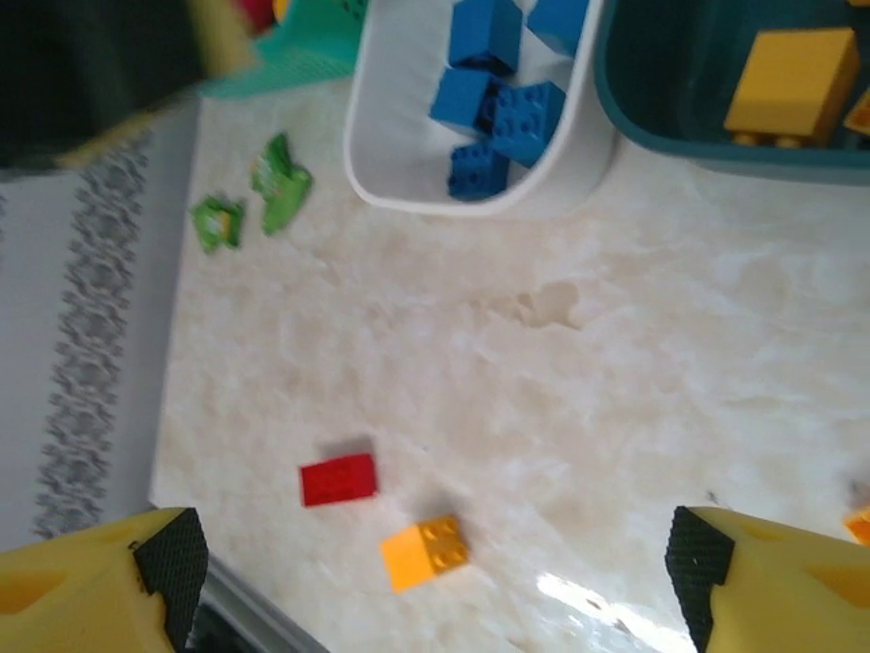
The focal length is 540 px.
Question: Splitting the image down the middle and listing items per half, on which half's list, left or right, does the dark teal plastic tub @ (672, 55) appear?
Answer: right

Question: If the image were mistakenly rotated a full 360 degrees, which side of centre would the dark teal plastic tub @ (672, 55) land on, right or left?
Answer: right

